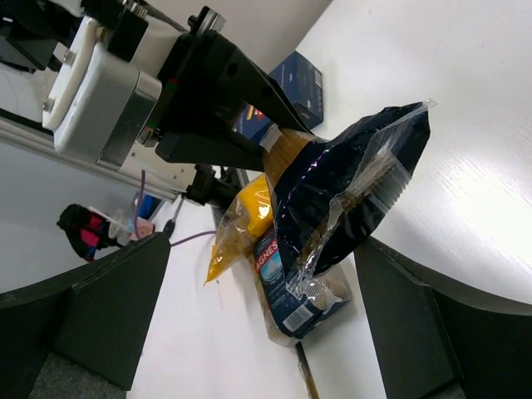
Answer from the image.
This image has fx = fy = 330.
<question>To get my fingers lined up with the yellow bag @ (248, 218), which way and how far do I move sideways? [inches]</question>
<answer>Left by 1.5 in</answer>
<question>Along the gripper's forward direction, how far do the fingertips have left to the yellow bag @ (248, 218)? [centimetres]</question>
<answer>24.4 cm</answer>
